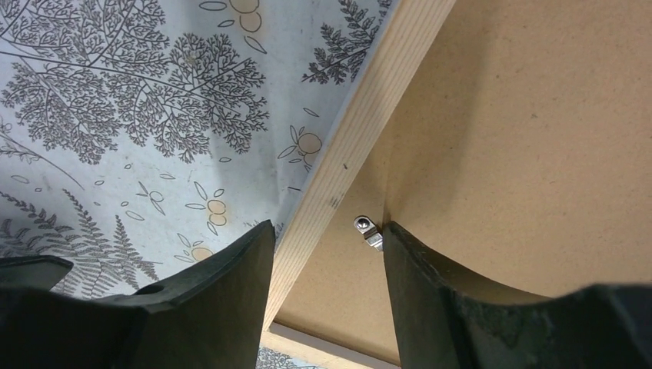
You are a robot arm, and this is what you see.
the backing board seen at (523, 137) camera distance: 0.125 m
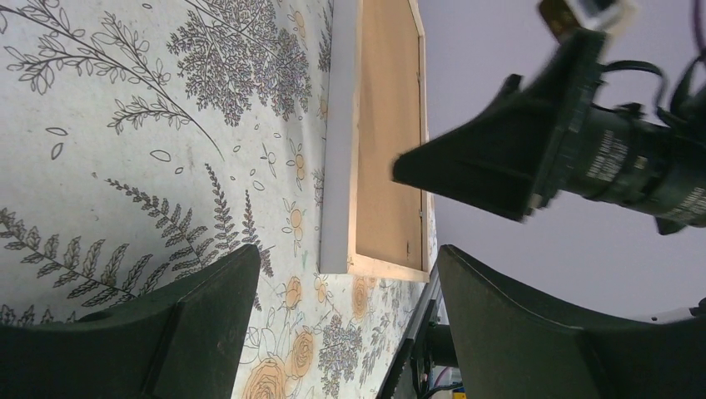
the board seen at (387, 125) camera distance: 0.396 m
